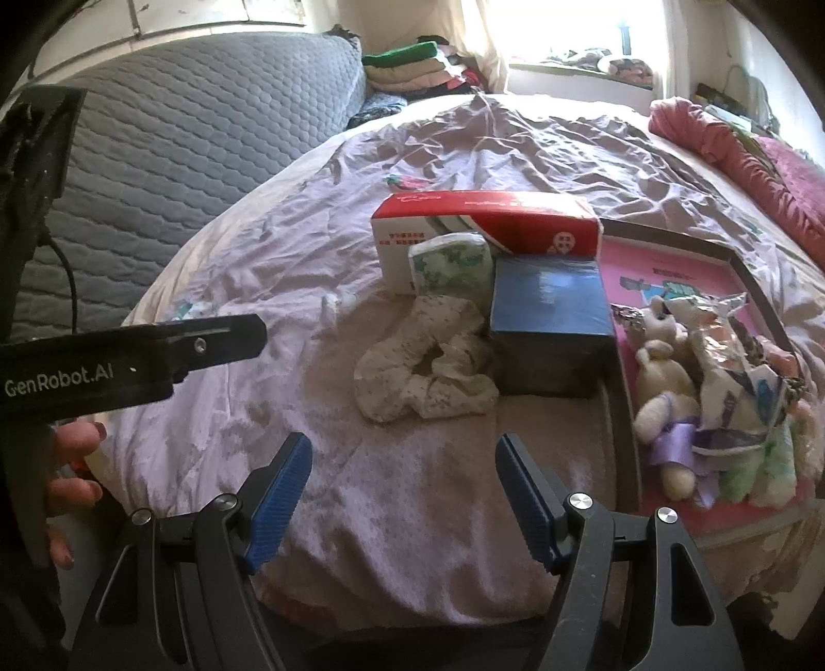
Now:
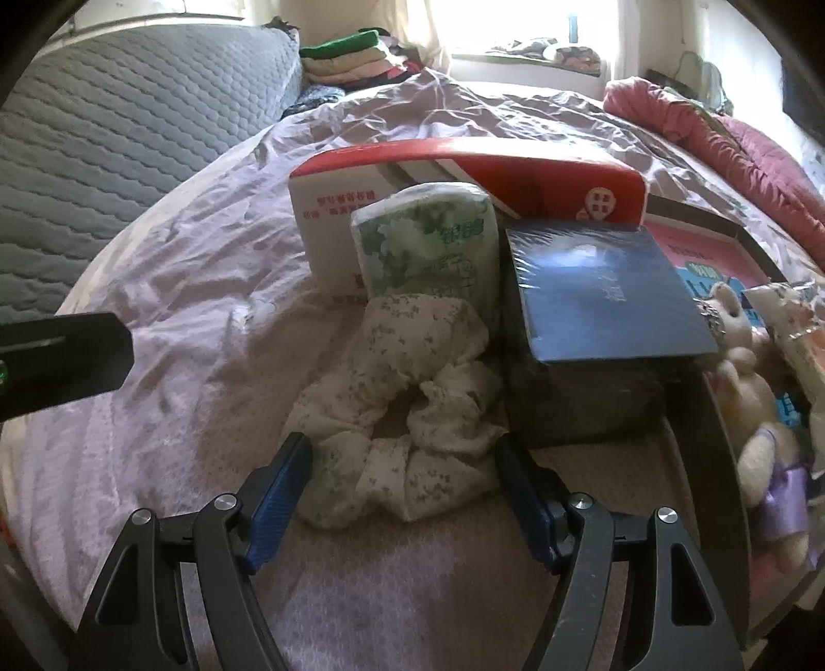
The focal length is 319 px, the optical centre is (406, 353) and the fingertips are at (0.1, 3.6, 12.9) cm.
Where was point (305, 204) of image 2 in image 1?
[381, 235]
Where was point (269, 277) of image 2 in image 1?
[350, 276]
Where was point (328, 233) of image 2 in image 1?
[395, 255]
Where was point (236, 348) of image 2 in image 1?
[331, 320]
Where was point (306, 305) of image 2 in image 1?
[378, 298]
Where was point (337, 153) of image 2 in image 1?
[401, 200]
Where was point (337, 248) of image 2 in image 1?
[400, 265]
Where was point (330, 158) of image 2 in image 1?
[397, 206]
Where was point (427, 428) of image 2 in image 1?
[439, 366]
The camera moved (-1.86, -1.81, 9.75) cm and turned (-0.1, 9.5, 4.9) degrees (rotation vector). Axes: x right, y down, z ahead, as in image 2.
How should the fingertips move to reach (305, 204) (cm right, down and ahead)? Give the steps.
In image 1: (381, 235)
Lens distortion: too large to triangulate
Estimated depth ≈ 13.7 cm
Right of the camera ≈ -4.9 cm
Down from the camera ≈ -7.2 cm
From the fingertips = (right, down, depth) - fingertips = (-4.9, -7.2, 13.7) - (0.1, 3.6, 12.9) = (-5.0, -10.8, 0.8) cm
If I closed now, would that point be between the fingertips? no
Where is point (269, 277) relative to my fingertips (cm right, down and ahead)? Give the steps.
In image 1: (350, 276)
Lens distortion: too large to triangulate
Estimated depth ≈ 20.9 cm
Right of the camera ≈ -9.8 cm
Down from the camera ≈ -5.4 cm
From the fingertips = (right, down, depth) - fingertips = (-9.8, -5.4, 20.9) - (0.1, 3.6, 12.9) = (-9.9, -9.0, 8.0) cm
If I closed now, would that point be between the fingertips? no
